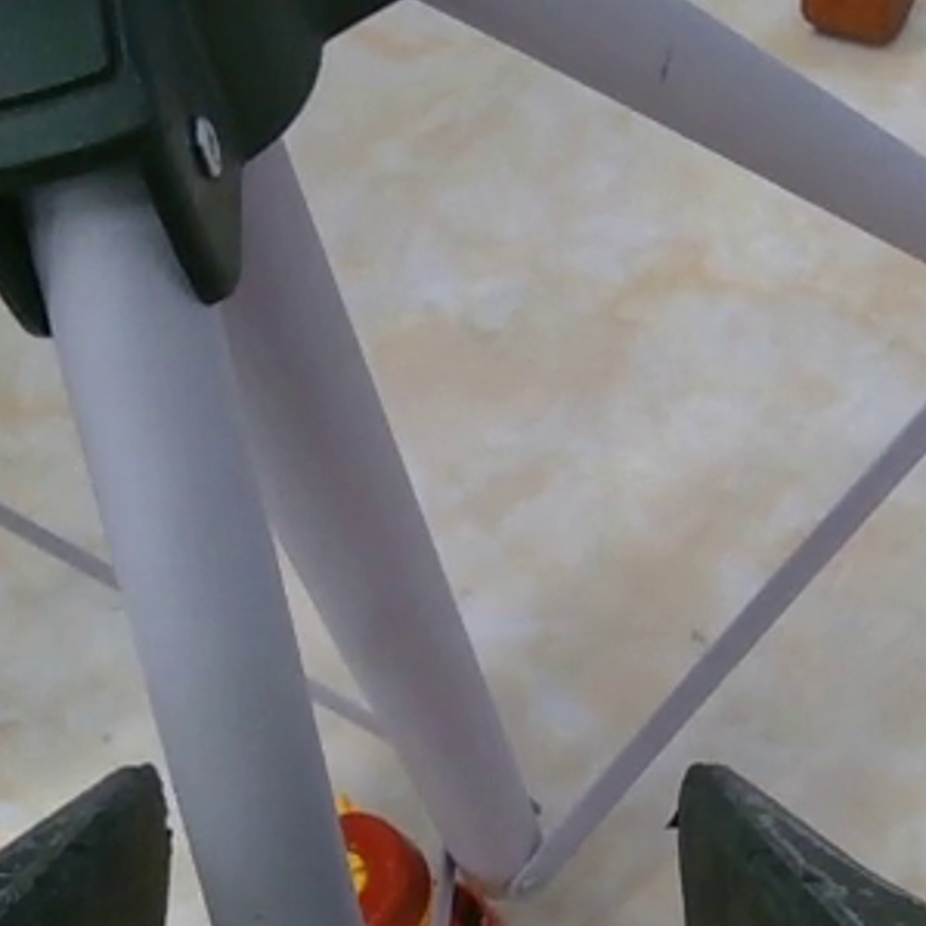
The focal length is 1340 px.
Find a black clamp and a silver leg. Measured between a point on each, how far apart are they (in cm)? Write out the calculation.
Black clamp: pixel (88, 10), depth ≈ 9.0 cm
Silver leg: pixel (144, 351), depth ≈ 9.9 cm
Difference across the image ≈ 2.2 cm
Depth difference = 9.9 − 9.0 = 0.9 cm
Total distance = √(difference across the image² + depth difference²) = √(2.2² + 0.9²) = 2.4 cm
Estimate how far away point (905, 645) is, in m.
0.330
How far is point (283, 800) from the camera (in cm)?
11.0
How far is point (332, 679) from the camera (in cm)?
35.7
